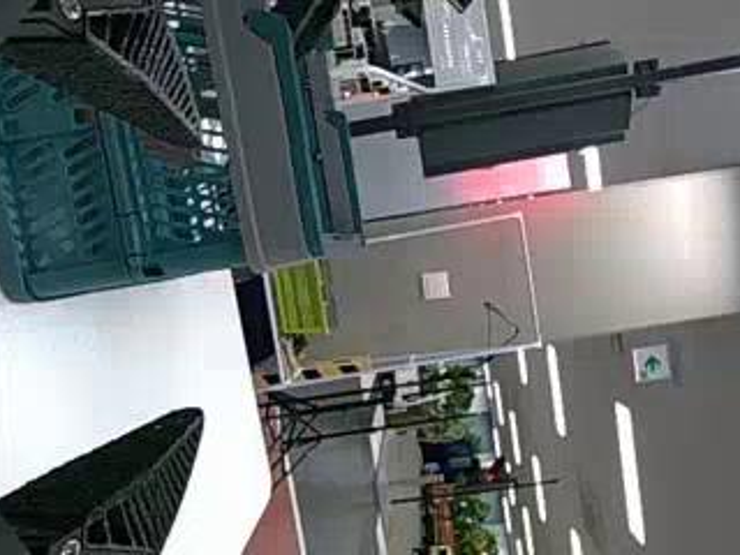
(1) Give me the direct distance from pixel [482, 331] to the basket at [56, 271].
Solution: ~2.13 metres
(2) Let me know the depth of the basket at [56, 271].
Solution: ~0.40 metres
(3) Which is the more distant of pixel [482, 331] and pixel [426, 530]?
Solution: pixel [426, 530]
